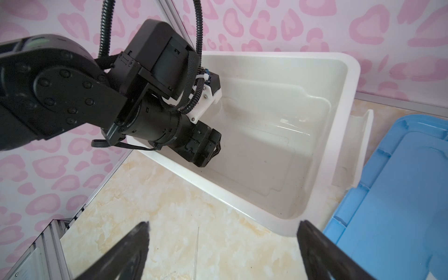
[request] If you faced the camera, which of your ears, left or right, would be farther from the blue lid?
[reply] right
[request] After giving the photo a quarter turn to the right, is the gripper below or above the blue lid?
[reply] above
